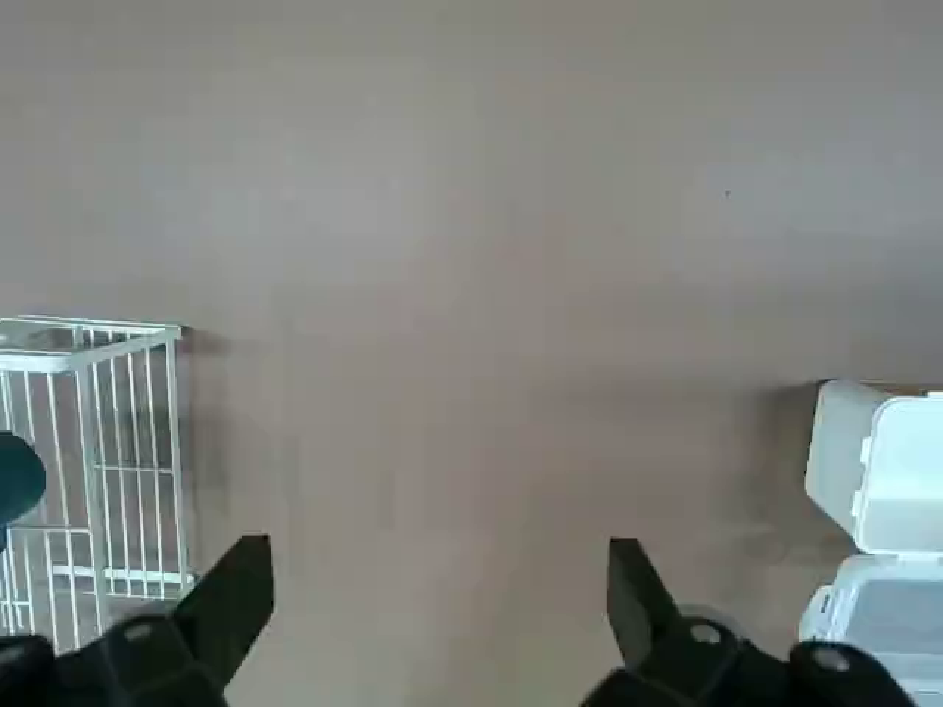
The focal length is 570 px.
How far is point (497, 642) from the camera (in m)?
0.668
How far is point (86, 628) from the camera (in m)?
0.679
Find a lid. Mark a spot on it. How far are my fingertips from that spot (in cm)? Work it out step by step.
Where the fingertips would meet: pixel (443, 547), depth ≈ 15.6 cm
Lid: pixel (899, 501), depth ≈ 49.3 cm
Ahead = object depth - fingertip depth = 49.3 - 15.6 = 33.7 cm
Right of the fingertips ≈ 37.9 cm
Down from the fingertips ≈ 7.1 cm
Distance = √(ahead² + right² + down²) = √(33.7² + 37.9² + 7.1²) = 51.2 cm
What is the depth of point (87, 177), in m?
0.580
